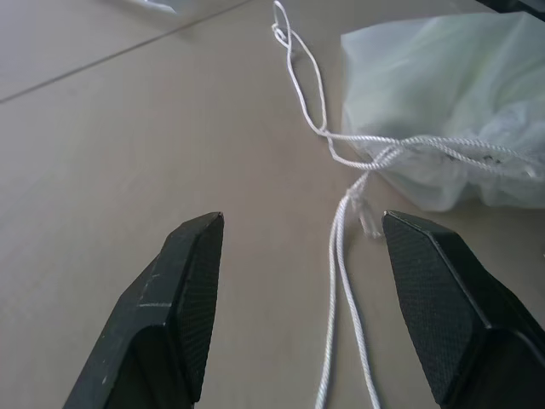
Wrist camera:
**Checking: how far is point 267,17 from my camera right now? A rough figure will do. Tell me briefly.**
Point 267,17 appears at a camera distance of 0.35 meters.

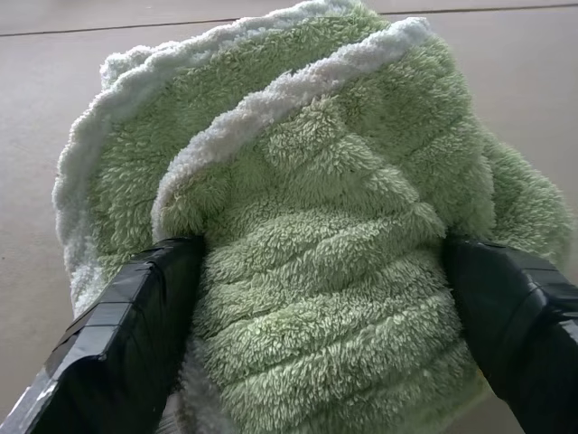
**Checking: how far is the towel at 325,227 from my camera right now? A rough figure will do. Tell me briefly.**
The towel at 325,227 appears at a camera distance of 0.08 meters.

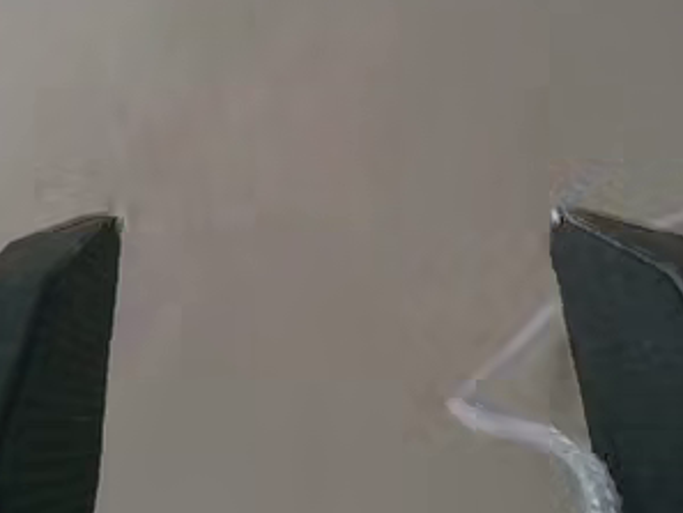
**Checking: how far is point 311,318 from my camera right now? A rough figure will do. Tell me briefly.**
Point 311,318 appears at a camera distance of 0.17 meters.

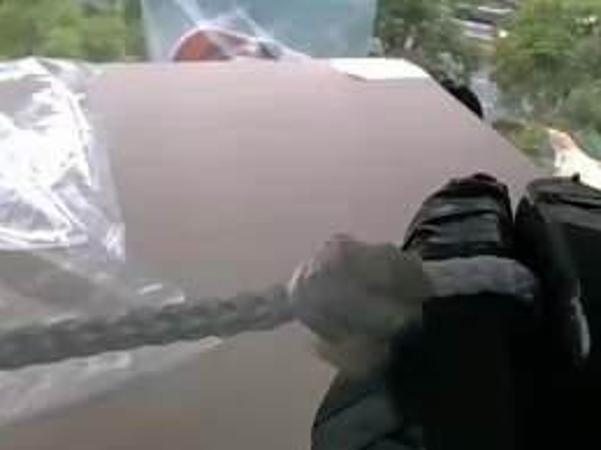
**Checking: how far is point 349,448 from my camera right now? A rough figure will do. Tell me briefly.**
Point 349,448 appears at a camera distance of 0.07 meters.

